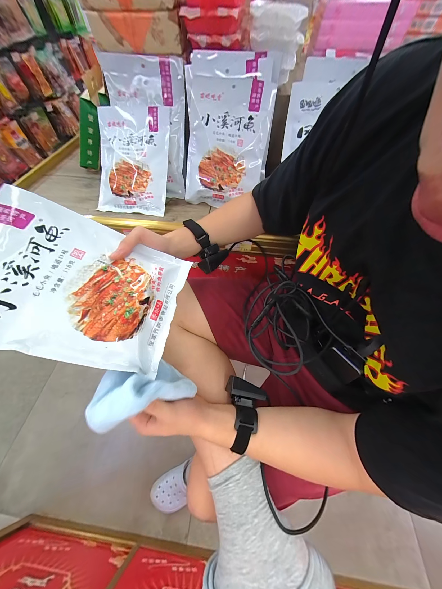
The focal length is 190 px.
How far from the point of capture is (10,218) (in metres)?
0.252

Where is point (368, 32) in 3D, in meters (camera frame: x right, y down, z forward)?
(0.447, -0.796, 0.587)

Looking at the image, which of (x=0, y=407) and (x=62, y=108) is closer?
(x=0, y=407)

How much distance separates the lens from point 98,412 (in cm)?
22.3

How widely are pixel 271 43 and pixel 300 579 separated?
3.037ft

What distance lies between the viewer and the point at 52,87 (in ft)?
5.067

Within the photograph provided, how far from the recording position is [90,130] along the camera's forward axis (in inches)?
22.43

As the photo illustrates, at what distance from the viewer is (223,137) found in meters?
0.483

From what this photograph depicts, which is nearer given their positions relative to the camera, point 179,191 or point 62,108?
point 179,191

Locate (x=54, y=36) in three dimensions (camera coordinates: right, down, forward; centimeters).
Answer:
(-117.3, -181.5, 136.1)

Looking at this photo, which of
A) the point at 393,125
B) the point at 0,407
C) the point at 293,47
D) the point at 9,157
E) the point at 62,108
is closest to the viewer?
the point at 393,125

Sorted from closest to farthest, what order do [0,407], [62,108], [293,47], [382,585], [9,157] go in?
[293,47] < [382,585] < [0,407] < [9,157] < [62,108]

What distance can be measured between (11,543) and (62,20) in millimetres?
2840

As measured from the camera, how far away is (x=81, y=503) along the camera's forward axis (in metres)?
0.721

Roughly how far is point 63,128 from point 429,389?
288.5cm

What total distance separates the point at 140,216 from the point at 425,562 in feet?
4.836

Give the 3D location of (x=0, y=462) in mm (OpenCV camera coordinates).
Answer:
(-864, 657, 757)

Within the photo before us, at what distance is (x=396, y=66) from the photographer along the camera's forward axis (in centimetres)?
18.1

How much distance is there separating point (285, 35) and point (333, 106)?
1.227ft

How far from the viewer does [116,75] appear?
19.71 inches

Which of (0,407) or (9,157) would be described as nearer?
(0,407)

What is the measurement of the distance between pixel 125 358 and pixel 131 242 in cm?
17.2

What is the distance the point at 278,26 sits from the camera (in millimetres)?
403
